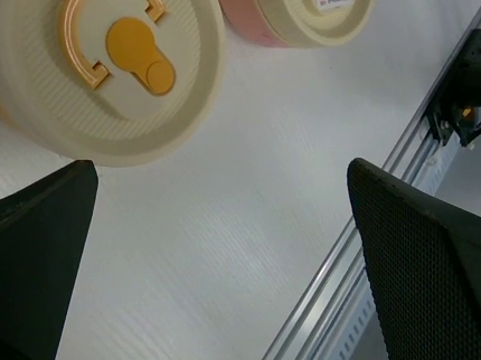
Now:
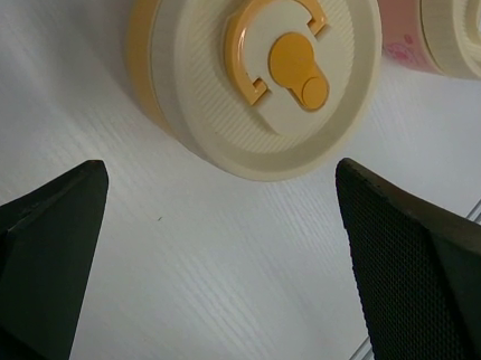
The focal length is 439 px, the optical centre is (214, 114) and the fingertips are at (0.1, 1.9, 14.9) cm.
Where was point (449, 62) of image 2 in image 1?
[291, 35]
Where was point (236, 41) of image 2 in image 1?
[68, 27]
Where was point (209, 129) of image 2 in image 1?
[50, 114]
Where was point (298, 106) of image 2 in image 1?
[145, 90]
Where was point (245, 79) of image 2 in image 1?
[84, 64]
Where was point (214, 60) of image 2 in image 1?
[48, 46]
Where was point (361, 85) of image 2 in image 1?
[210, 67]
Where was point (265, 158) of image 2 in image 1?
[119, 143]
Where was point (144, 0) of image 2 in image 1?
out of view
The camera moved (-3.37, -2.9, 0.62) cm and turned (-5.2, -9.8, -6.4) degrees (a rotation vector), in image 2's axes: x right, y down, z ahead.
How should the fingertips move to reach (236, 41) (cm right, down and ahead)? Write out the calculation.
Same point in image 1: (68, 27)
Lens distortion: small
With the camera's turn undone = (68, 27) rotated by (5.2, 9.8, 6.4) degrees = (158, -23)
Disparity in x = 158 - 236 = -78 px
Pixels from centre = 158 - 214 = -56 px
Depth = (focal length * move right - pixels from centre * move ahead) / disparity = (439 * (-3.37) - (-56) * 0.62) / (-78) = (-1479.43 - (-34.72)) / (-78) = -1444.71 / (-78) = 18.5 cm
Right of the camera = (x - centre x) * depth / focal length = (236 - 214) * 18.5 / 439 = 0.9 cm
Down from the camera = (y - centre y) * depth / focal length = (41 - 114) * 18.5 / 439 = -3.1 cm
Offset = (right, down, depth) - fingertips = (0.9, -3.1, 18.5) - (0.1, 1.9, 14.9) = (0.8, -5.0, 3.6) cm
Between the fingers? no
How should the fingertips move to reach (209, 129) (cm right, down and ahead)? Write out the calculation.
Same point in image 1: (50, 114)
Lens distortion: small
With the camera's turn undone = (50, 114) rotated by (5.2, 9.8, 6.4) degrees = (134, 61)
Disparity in x = 134 - 209 = -75 px
Pixels from centre = 134 - 214 = -80 px
Depth = (focal length * move right - pixels from centre * move ahead) / disparity = (439 * (-3.37) - (-80) * 0.62) / (-75) = (-1479.43 - (-49.6)) / (-75) = -1429.83 / (-75) = 19.1 cm
Right of the camera = (x - centre x) * depth / focal length = (209 - 214) * 19.1 / 439 = -0.2 cm
Down from the camera = (y - centre y) * depth / focal length = (129 - 114) * 19.1 / 439 = 0.7 cm
Offset = (right, down, depth) - fingertips = (-0.2, 0.7, 19.1) - (0.1, 1.9, 14.9) = (-0.3, -1.2, 4.2) cm
Between the fingers? no
